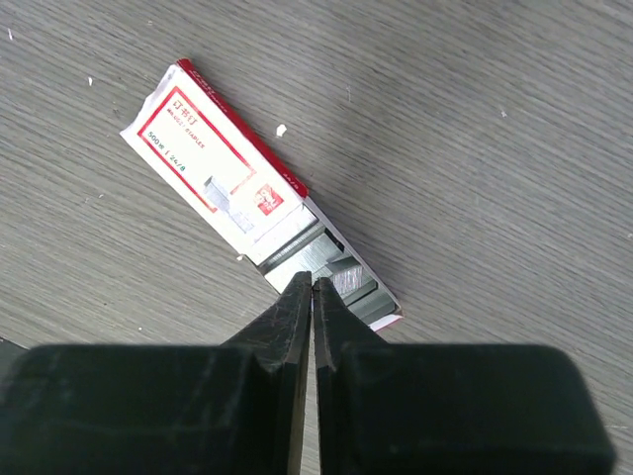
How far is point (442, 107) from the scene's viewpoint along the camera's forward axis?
139 mm

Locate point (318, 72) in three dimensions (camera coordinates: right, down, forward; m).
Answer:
(0.000, -0.060, 0.141)

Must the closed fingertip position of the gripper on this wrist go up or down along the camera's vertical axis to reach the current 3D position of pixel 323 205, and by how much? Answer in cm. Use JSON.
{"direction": "up", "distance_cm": 3.1}

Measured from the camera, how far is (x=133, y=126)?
0.149 meters

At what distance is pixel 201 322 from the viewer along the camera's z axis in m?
0.200

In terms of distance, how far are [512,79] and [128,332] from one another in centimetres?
21.6

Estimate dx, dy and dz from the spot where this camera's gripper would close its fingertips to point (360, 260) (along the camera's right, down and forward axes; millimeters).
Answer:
(21, -8, 14)

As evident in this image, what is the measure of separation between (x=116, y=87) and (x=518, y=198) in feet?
0.541

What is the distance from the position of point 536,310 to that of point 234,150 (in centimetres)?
14.3

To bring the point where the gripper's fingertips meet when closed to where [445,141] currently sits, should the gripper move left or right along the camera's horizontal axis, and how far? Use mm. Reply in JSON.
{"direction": "right", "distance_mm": 50}

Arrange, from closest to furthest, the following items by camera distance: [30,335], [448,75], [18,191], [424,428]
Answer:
[424,428] → [448,75] → [18,191] → [30,335]

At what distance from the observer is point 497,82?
0.436 feet

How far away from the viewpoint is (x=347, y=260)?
0.533 ft

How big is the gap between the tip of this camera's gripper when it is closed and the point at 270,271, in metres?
0.025

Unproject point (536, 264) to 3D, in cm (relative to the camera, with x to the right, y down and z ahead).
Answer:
(9.0, 1.1, 15.8)

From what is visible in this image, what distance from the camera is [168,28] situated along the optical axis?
14.2 cm

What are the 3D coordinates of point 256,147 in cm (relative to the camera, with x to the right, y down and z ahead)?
(-2.3, -3.4, 14.6)

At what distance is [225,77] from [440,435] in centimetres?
14.6

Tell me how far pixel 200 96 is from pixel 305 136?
4.1cm

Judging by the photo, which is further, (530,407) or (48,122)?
(48,122)

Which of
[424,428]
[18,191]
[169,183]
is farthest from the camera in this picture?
[18,191]

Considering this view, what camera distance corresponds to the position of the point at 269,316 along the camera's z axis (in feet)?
0.332

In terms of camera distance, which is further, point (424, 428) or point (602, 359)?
point (602, 359)

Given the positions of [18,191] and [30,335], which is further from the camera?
[30,335]

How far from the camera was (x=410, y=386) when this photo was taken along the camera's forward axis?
0.107ft

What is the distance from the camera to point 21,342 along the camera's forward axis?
0.753 ft

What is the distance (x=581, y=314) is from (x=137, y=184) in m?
0.201
